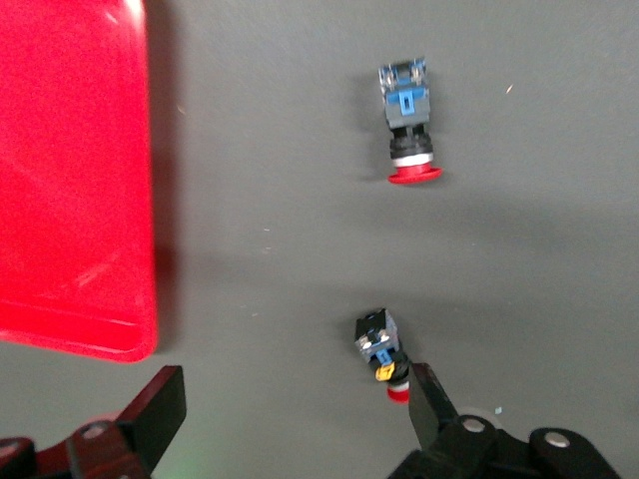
Measure how far the red tray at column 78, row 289 is from the gripper's fingertips.
A) 107.5 centimetres
B) 31.0 centimetres
C) 46.9 centimetres
D) 71.0 centimetres
B
